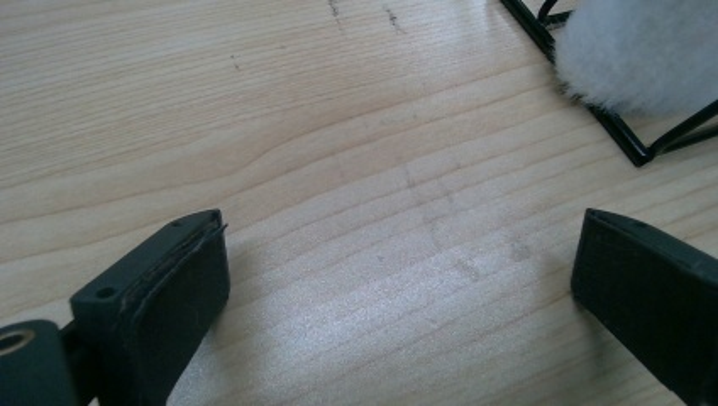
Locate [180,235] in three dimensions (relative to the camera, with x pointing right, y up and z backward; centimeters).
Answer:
(-3.5, -0.7, -7.2)

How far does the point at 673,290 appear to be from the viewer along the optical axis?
62 millimetres

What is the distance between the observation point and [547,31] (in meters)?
0.14

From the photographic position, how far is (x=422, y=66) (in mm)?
133

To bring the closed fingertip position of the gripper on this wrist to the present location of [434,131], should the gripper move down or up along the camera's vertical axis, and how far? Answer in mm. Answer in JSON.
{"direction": "up", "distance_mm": 30}

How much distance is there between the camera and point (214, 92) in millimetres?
129

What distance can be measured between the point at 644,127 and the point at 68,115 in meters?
0.19

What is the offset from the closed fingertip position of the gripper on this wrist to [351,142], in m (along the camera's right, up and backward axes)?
(-0.013, 0.026, -0.006)

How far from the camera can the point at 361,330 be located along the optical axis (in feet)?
0.31

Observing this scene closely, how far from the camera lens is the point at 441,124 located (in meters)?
0.12

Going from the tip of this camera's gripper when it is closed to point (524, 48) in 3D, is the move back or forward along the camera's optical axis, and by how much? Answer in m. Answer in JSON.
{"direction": "forward", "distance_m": 0.024}

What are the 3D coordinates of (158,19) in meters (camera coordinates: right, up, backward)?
(-0.080, 0.073, -0.145)

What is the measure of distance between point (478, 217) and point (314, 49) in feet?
0.28

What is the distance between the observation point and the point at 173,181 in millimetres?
113

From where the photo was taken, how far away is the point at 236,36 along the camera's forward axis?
0.462ft

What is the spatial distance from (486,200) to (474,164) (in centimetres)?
1.3

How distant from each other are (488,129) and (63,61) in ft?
0.51

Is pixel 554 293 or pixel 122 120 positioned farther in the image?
pixel 122 120

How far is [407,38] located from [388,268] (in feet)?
0.30

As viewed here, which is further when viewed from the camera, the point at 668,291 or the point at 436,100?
the point at 436,100

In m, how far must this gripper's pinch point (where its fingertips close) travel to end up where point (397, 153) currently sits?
0.02

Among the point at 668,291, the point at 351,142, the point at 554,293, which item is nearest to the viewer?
the point at 668,291

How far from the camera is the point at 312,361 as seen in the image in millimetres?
91

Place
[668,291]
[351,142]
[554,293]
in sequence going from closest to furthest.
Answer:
[668,291] < [554,293] < [351,142]

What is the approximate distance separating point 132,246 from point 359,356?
7.1 cm

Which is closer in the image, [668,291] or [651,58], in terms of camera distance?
[668,291]

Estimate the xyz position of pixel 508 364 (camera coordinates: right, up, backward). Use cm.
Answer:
(3.7, -4.0, -8.9)
